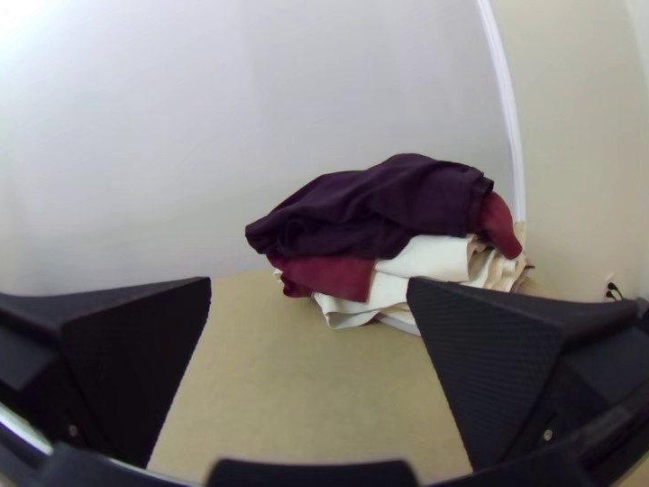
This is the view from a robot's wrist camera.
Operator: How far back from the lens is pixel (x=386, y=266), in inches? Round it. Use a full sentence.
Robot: Looking through the camera, pixel (x=386, y=266) is about 12 inches away.
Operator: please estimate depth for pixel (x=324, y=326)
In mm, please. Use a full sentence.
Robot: Pixel (x=324, y=326) appears at a camera distance of 355 millimeters.
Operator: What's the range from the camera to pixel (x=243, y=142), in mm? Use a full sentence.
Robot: The distance from the camera to pixel (x=243, y=142) is 579 millimeters.
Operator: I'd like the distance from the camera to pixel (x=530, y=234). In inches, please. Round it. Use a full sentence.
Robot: Pixel (x=530, y=234) appears at a camera distance of 27 inches.
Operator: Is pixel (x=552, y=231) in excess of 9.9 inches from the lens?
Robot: Yep
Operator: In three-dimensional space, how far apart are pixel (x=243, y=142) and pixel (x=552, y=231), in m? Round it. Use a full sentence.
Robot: The direct distance between pixel (x=243, y=142) and pixel (x=552, y=231) works out to 0.74 meters.
